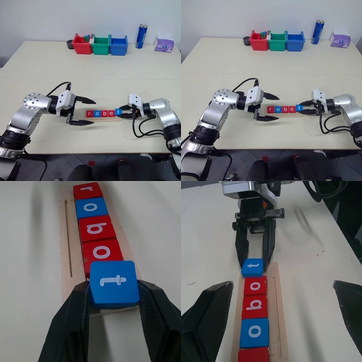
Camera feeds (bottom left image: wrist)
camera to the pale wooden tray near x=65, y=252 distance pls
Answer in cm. 13.1 cm
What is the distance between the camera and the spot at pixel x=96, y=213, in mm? 137 mm
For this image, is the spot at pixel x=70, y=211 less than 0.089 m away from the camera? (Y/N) N
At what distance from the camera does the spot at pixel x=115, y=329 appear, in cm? 9.9 cm
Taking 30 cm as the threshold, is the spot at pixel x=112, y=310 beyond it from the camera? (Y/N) N
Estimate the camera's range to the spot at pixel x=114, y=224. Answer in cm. 15.1 cm
